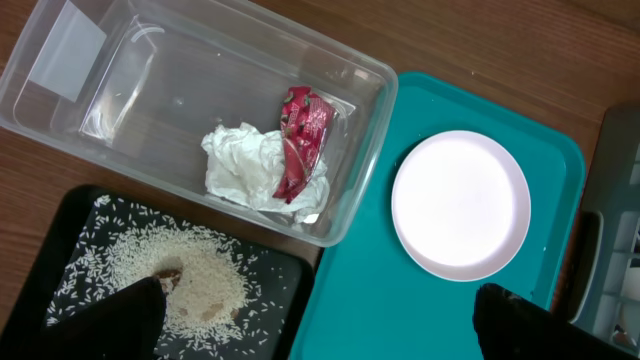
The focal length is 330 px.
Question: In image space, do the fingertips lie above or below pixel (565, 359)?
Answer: The fingertips appear above pixel (565, 359) in the frame.

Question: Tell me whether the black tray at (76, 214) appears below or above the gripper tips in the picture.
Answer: The black tray at (76, 214) appears above the gripper tips in the picture.

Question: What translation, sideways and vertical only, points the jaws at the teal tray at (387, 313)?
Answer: For a straight-on approach to the teal tray at (387, 313), shift the end effector 82 millimetres right and 249 millimetres down.

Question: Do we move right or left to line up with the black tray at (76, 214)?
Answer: To center on the black tray at (76, 214), the arm must translate left.

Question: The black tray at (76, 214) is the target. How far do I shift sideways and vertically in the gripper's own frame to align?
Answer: To line the gripper up with the black tray at (76, 214) in its own frame, it should move 268 millimetres left and 116 millimetres down.

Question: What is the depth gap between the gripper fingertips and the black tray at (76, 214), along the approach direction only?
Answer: In the gripper's forward direction, the gap from the tips to the black tray at (76, 214) measures 229 millimetres.

